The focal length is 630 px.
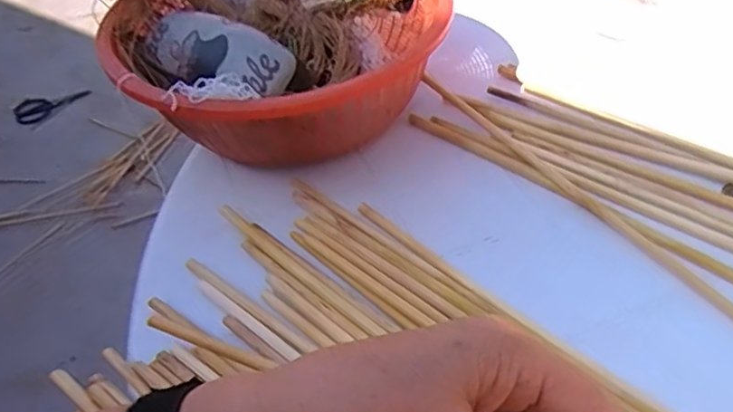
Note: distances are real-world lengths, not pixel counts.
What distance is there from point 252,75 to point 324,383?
296 millimetres

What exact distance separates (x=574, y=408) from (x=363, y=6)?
388 millimetres

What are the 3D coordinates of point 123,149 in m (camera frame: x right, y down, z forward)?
(-0.588, -0.129, 1.685)

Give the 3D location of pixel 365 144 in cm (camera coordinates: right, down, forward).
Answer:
(0.2, -4.8, 53.2)

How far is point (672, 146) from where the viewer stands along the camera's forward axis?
486 millimetres

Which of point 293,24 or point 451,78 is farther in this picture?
point 451,78

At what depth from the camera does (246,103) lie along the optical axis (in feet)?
1.444

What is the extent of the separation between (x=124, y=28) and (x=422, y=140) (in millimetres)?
241

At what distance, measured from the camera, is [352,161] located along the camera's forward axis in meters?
0.535

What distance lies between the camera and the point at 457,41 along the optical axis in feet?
2.002

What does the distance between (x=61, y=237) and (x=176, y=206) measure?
1.159m

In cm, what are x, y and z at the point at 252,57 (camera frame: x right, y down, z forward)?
(-7.3, -9.7, 45.3)

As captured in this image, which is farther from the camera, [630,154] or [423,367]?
[630,154]

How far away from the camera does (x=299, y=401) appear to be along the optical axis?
0.648 feet

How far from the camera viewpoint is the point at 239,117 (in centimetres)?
44.0

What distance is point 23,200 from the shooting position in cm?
166.7

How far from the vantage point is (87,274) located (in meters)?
1.555

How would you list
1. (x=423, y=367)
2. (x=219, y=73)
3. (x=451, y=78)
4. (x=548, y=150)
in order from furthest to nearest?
(x=451, y=78) > (x=548, y=150) > (x=219, y=73) > (x=423, y=367)

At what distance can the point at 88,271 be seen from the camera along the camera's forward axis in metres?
1.555

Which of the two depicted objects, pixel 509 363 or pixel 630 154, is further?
pixel 630 154

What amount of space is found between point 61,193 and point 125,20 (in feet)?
4.095

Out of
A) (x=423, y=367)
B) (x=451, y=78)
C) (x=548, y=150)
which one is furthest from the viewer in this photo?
(x=451, y=78)

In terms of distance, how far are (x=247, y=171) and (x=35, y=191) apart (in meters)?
1.371
